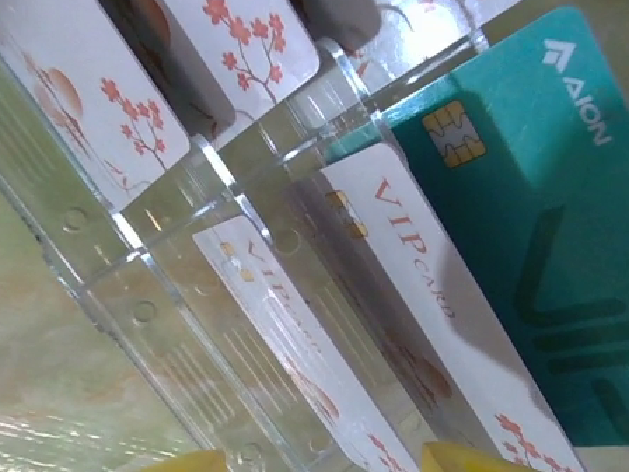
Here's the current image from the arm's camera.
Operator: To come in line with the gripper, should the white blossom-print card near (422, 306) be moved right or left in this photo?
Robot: left
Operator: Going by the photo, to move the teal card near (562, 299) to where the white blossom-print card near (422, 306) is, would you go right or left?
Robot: left
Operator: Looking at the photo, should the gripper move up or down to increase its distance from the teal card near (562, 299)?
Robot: down
